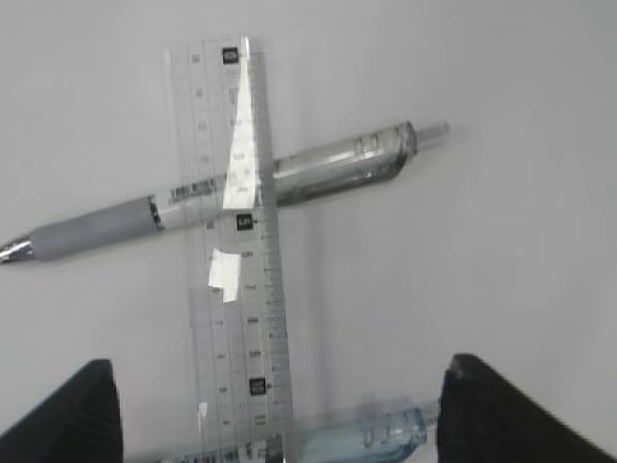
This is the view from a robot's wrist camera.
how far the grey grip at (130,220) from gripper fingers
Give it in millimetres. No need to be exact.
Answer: Distance is 93 mm.
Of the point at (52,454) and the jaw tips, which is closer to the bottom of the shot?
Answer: The point at (52,454) is closer to the bottom edge than the jaw tips.
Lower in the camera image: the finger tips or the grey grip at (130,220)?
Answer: The finger tips are lower in the camera image.
